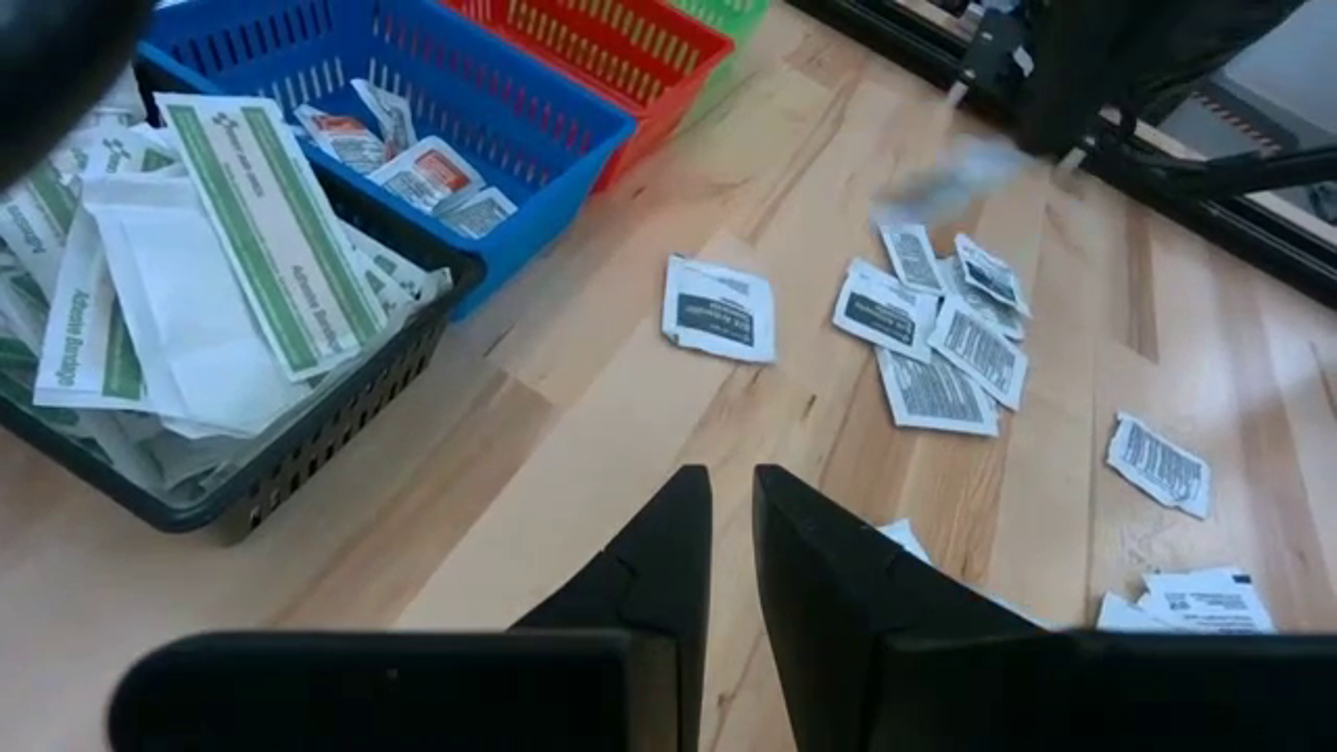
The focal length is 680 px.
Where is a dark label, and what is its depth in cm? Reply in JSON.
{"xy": [713, 316], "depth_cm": 30.8}
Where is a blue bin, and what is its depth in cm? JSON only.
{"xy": [285, 51], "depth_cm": 28.1}
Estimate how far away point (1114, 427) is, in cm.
35.3
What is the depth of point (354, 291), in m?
0.206
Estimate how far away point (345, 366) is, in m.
0.177
